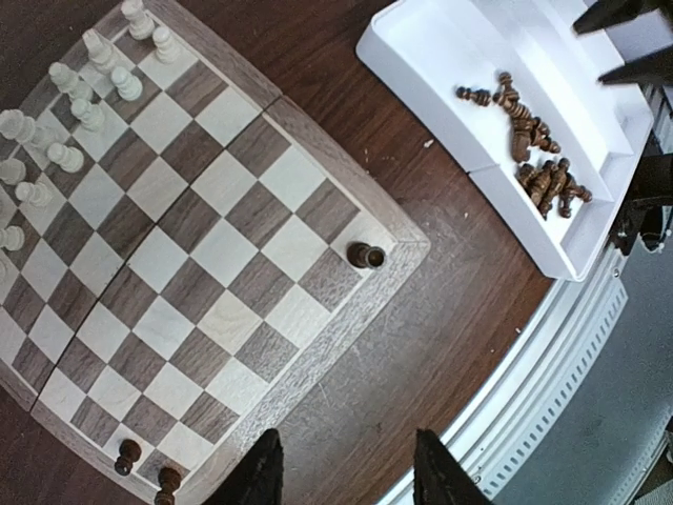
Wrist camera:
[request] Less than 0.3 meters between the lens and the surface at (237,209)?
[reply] yes
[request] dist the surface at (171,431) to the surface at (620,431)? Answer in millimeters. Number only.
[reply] 561
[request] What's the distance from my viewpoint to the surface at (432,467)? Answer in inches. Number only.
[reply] 2.8
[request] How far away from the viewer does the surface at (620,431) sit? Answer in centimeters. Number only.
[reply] 36.9
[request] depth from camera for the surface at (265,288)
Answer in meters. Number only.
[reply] 0.211
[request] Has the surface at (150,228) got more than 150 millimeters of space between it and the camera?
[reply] yes
